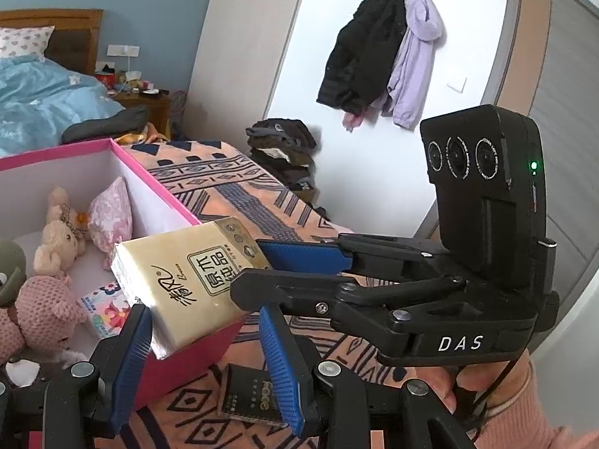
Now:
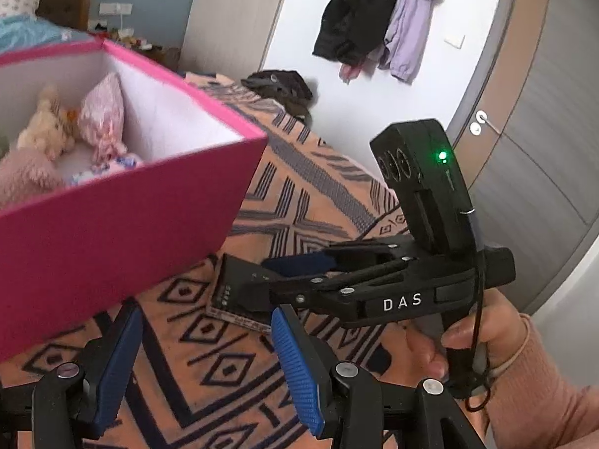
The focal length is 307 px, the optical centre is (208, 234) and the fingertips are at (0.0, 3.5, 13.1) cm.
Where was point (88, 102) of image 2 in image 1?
[98, 208]
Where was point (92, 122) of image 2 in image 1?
[102, 230]
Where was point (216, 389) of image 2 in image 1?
out of view
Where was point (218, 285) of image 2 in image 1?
[226, 395]
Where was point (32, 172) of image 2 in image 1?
[54, 308]
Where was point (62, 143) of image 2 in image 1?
[75, 251]
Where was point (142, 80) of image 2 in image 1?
[148, 191]
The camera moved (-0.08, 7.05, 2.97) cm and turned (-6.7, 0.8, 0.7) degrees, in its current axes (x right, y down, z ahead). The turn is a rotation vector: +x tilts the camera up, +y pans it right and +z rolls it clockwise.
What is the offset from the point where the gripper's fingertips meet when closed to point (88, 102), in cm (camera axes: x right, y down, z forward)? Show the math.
Match in image 1: (98, 208)
Lens distortion: too large to triangulate
Depth by eye ≈ 27.1 cm
Right of the camera ≈ -12.0 cm
Down from the camera ≈ -13.3 cm
From the fingertips = (right, down, depth) - fingertips = (-12.0, -13.3, 27.1) - (0.0, 3.5, 13.1) = (-12.0, -16.8, 14.0) cm
Between the fingers? no
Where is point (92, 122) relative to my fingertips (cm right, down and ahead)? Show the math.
Match in image 1: (102, 230)
Lens distortion: too large to triangulate
Depth by eye ≈ 26.5 cm
Right of the camera ≈ -11.1 cm
Down from the camera ≈ -10.8 cm
From the fingertips = (right, down, depth) - fingertips = (-11.1, -10.8, 26.5) - (0.0, 3.5, 13.1) = (-11.1, -14.3, 13.4) cm
Between the fingers? no
